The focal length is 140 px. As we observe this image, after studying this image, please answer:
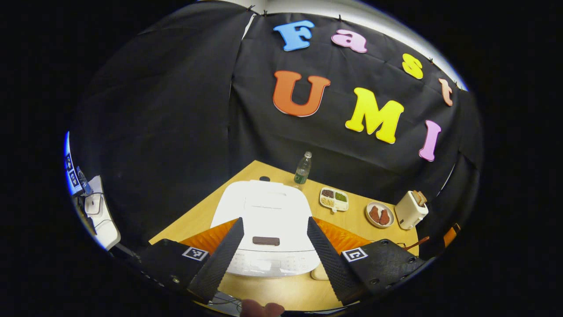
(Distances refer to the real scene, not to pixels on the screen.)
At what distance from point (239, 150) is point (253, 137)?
15.4cm

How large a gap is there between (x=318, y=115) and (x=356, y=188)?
1.826 feet

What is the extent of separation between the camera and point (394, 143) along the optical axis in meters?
0.610

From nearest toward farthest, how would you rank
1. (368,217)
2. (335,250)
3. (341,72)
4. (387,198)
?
(335,250) → (368,217) → (341,72) → (387,198)

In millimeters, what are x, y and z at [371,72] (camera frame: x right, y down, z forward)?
(510, -558, 510)

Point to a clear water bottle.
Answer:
(303, 169)

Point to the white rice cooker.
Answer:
(268, 220)

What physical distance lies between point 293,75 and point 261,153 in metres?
0.569

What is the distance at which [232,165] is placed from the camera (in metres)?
0.980

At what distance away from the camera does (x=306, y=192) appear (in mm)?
639

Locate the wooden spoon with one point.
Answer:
[420, 242]

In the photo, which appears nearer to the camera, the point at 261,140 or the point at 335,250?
the point at 335,250

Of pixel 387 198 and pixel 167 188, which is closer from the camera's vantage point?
pixel 167 188

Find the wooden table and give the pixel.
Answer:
(272, 293)

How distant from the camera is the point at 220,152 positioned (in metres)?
0.876

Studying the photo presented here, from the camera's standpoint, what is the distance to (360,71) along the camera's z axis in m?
0.534

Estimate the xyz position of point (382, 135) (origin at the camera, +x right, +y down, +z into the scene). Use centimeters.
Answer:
(57.7, -15.7, 62.8)

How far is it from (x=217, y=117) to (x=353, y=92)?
2.619 ft

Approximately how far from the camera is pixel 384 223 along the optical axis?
445 millimetres

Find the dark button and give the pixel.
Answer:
[266, 241]

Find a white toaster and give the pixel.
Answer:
[410, 210]

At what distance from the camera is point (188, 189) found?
29.45 inches

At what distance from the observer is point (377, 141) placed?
64.9cm
